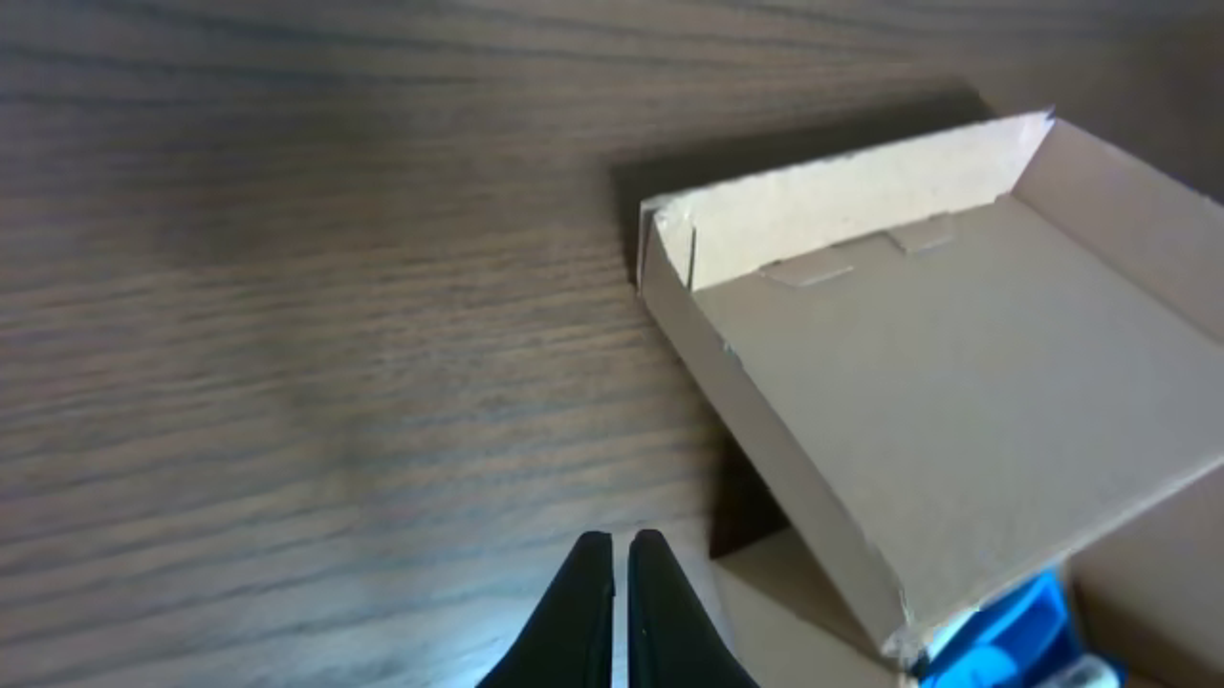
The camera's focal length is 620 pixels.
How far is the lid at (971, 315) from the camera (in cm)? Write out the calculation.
Real size: about 14.5 cm
Edges: (865, 149), (1110, 532)
Size in pixels = sqrt((1110 - 865)^2 + (532 - 149)^2) = 455 px
Distance = focal length * real size / size in pixels = 620 * 14.5 / 455 = 19.8 cm
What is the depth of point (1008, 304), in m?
0.235
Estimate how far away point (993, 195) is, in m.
0.278
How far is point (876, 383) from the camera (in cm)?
20.5
